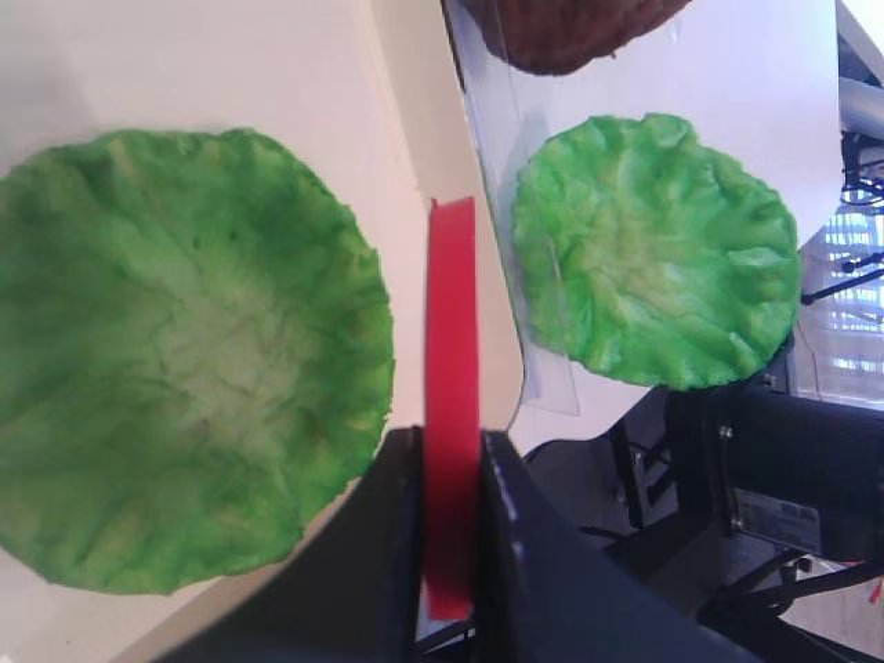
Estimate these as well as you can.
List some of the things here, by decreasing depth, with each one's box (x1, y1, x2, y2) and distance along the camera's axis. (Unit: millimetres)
green lettuce leaf: [512, 115, 800, 390]; 262 mm
white cutting board: [0, 0, 425, 663]; 207 mm
green lettuce leaf: [0, 130, 394, 593]; 171 mm

